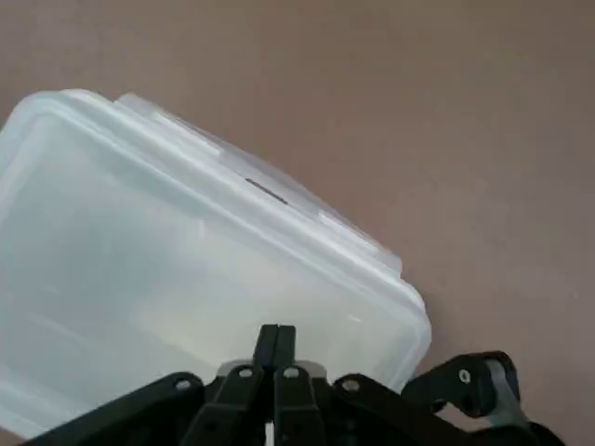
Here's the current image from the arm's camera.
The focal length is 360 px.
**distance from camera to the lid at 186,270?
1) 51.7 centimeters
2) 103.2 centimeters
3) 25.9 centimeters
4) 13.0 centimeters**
3)

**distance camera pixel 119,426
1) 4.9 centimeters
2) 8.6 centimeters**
2)

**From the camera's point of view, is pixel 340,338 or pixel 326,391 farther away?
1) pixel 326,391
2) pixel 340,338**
2)

